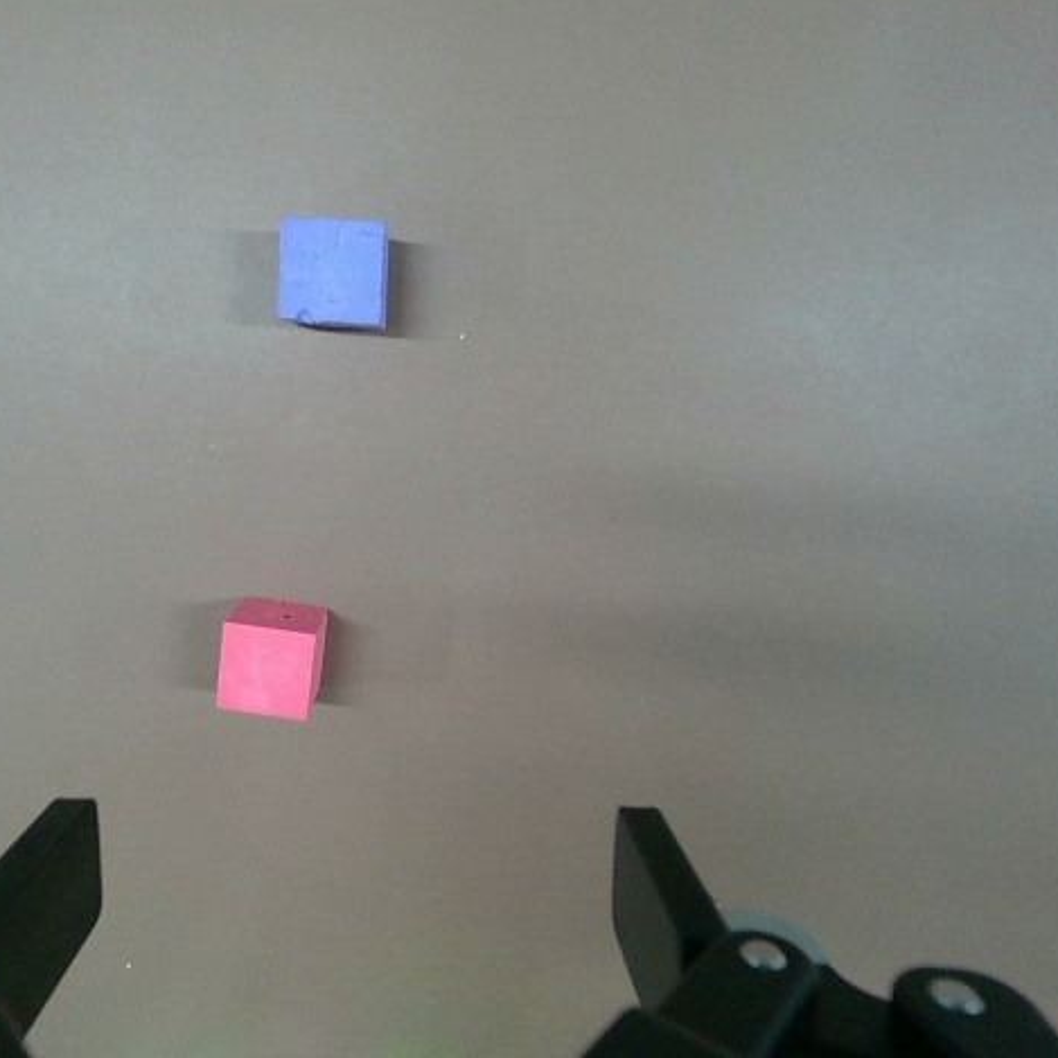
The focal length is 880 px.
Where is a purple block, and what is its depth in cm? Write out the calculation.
Position in the image: (332, 258)
Edge pixels: (281, 270), (387, 274)
Apparent span = √((387 - 281)² + (274 - 270)²) = 106 px
True span ≈ 6.2 cm
Distance from the camera = focal length · true span / apparent span = 880 · 6.2 / 106 = 51.5 cm
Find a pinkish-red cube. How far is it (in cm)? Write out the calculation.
Position in the image: (274, 641)
Edge pixels: (264, 713), (278, 601)
Apparent span = √((278 - 264)² + (713 - 601)²) = 113 px
True span ≈ 7.5 cm
Distance from the camera = focal length · true span / apparent span = 880 · 7.5 / 113 = 58.4 cm
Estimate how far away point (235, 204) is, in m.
0.56
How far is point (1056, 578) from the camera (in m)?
0.59
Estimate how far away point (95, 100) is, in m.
0.55
